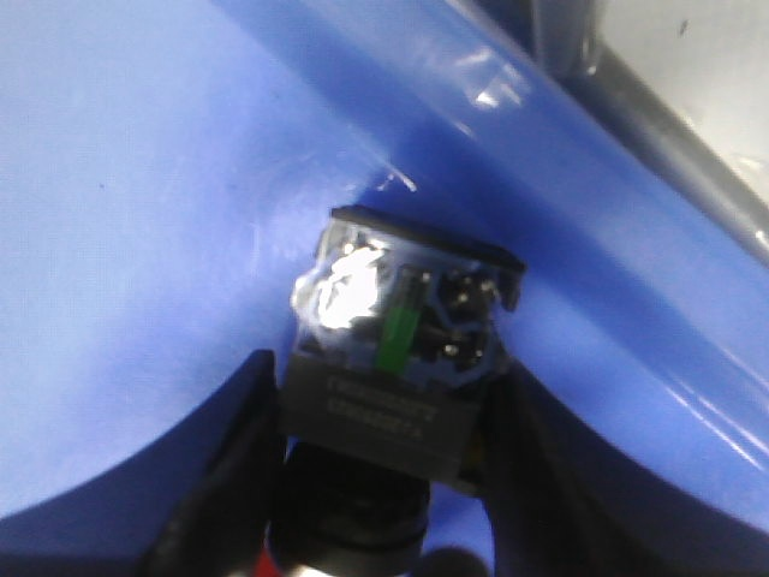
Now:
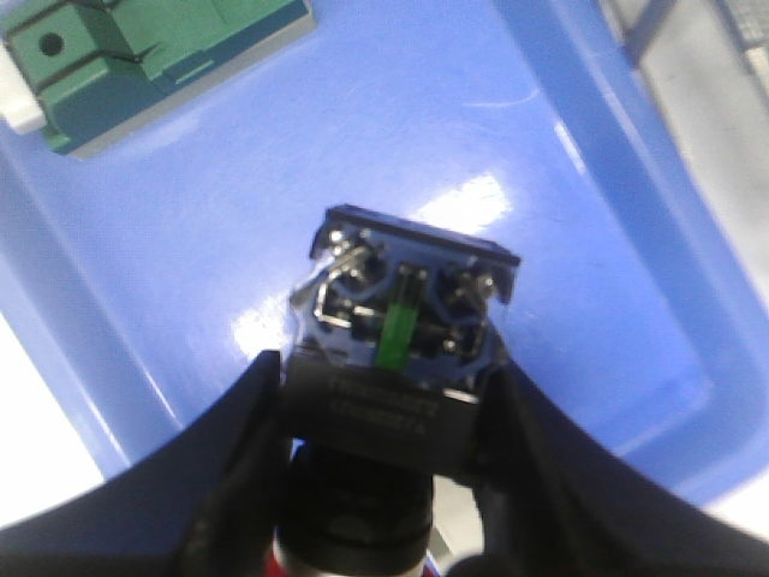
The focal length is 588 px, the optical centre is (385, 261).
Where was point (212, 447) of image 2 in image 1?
on the gripper
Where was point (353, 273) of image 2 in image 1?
moved
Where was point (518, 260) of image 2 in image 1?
moved
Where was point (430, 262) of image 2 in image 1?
moved
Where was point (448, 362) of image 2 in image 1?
moved
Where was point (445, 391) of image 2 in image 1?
moved
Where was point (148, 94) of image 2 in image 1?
out of view
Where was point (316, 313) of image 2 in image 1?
moved
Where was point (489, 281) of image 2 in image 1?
moved
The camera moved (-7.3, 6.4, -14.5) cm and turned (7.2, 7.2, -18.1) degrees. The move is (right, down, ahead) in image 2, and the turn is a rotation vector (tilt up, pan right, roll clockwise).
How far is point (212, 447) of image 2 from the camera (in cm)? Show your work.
Match in image 1: it moves with the camera, so can't triangulate
Estimated depth ≈ 8.3 cm
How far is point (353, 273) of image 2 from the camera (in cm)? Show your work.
Match in image 1: it moved, so can't triangulate
Estimated depth ≈ 10.6 cm
